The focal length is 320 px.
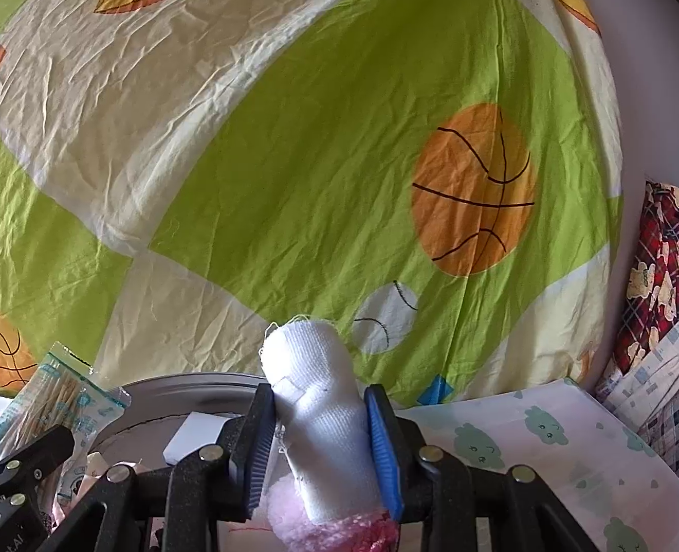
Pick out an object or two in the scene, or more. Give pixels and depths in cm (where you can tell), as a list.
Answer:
- white gauze roll (320, 421): 10.1 cm
- pink fluffy cloth (315, 529)

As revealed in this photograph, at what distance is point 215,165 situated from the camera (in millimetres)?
217

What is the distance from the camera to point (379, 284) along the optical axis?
0.907 feet

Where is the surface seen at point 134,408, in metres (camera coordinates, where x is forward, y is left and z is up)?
(0.225, 0.186, -0.116)

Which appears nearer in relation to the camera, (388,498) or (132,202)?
(388,498)

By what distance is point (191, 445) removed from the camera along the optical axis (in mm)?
204

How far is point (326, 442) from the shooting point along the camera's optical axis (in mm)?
96

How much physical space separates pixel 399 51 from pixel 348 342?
27.1cm

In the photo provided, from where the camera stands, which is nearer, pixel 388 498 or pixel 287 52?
pixel 388 498

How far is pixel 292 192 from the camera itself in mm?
249

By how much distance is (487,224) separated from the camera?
0.271 metres

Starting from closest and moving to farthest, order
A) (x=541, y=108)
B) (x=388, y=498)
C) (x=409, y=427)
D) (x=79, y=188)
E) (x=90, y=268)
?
(x=388, y=498), (x=409, y=427), (x=79, y=188), (x=90, y=268), (x=541, y=108)

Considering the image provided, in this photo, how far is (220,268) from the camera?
25.6cm

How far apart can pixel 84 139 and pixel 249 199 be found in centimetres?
15.9

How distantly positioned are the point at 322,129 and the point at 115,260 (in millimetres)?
203

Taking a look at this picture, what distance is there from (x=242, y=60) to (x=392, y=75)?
4.83 inches

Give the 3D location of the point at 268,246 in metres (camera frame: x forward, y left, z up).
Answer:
(0.259, 0.059, 0.025)

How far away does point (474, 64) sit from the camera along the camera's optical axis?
231 millimetres
